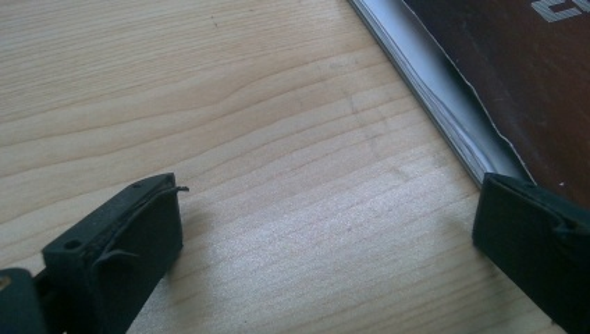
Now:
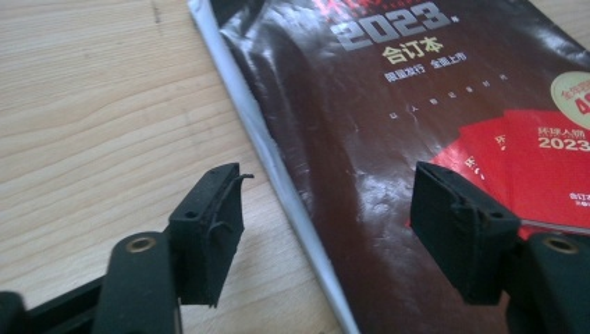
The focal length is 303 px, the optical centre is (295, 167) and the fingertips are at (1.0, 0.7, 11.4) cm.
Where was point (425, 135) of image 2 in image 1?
out of view
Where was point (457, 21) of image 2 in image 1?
out of view
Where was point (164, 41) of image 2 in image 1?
[304, 8]
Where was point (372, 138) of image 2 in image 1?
out of view
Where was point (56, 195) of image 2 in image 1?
[204, 197]
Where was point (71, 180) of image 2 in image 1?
[220, 178]
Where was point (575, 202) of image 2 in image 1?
out of view
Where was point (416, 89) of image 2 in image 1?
out of view
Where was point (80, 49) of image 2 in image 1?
[206, 17]
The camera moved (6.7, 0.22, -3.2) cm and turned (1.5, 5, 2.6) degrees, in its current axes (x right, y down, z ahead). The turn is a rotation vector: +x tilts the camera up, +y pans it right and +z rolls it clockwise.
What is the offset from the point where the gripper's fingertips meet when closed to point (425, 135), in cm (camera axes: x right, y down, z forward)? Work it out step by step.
Same point in image 1: out of view, so can't triangulate
Depth ≈ 15.1 cm
Right of the camera = (x − centre x) × depth / focal length = (425 − 295) × 15.1 / 303 = 6.5 cm
Down from the camera = (y − centre y) × depth / focal length = (135 − 167) × 15.1 / 303 = -1.6 cm
Offset = (right, down, depth) − fingertips = (6.5, -1.6, 15.1) − (1.0, 0.7, 11.4) = (5.5, -2.3, 3.7) cm
Would closing now pinch that exact spot? no
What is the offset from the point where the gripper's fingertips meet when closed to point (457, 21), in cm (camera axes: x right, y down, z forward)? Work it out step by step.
Same point in image 1: out of view, so can't triangulate
Depth ≈ 19.5 cm
Right of the camera = (x − centre x) × depth / focal length = (457 − 295) × 19.5 / 303 = 10.4 cm
Down from the camera = (y − centre y) × depth / focal length = (21 − 167) × 19.5 / 303 = -9.4 cm
Offset = (right, down, depth) − fingertips = (10.4, -9.4, 19.5) − (1.0, 0.7, 11.4) = (9.4, -10.1, 8.1) cm
Would closing now pinch that exact spot? no
